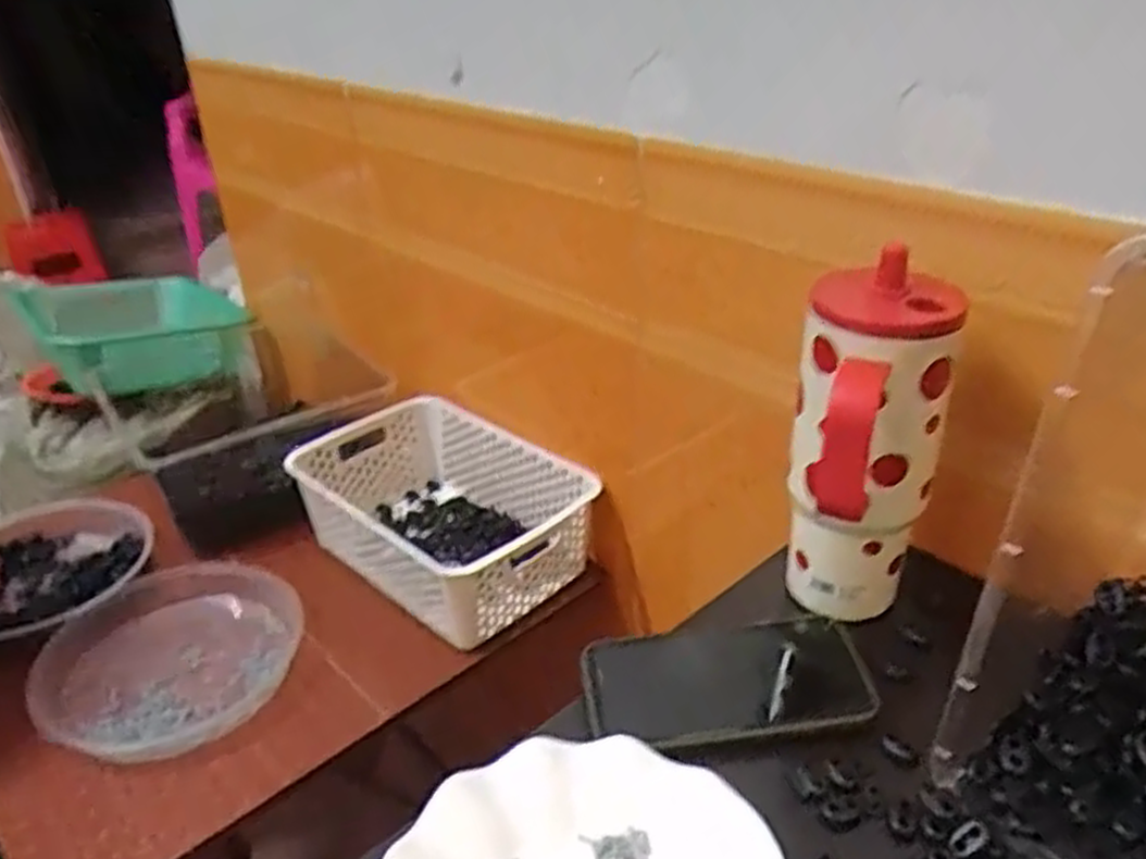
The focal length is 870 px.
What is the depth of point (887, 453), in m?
0.482
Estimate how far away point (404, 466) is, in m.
0.893
